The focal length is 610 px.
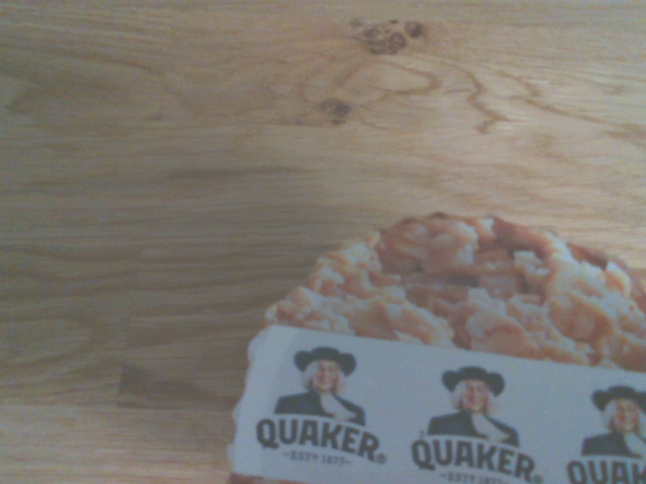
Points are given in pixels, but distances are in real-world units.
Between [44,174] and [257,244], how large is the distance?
77 millimetres

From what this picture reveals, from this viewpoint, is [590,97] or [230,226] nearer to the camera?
[230,226]

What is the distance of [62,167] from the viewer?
214 mm

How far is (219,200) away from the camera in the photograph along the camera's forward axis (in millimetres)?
214

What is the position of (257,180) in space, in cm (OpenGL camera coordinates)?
(-2.4, 2.0, -21.7)

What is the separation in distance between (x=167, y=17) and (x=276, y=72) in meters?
0.049

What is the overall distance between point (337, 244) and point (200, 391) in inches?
2.59

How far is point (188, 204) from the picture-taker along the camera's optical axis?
212 millimetres

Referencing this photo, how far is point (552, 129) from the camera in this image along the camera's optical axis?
23.3 cm

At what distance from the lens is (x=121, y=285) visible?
0.658 feet

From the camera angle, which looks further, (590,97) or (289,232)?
(590,97)

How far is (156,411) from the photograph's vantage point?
0.618 feet

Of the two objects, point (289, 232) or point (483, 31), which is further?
point (483, 31)

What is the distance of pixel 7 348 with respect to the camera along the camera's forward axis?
191 millimetres

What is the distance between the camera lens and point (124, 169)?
215 millimetres

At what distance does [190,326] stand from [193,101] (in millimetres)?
85

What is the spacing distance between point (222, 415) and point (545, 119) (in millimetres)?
159

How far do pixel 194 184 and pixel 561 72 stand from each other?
0.149m

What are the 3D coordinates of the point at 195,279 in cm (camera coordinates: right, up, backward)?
(-4.3, -1.4, -20.3)

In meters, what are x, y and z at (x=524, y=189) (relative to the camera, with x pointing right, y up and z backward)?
(0.073, 0.017, -0.224)

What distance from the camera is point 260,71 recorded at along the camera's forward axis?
0.770 ft
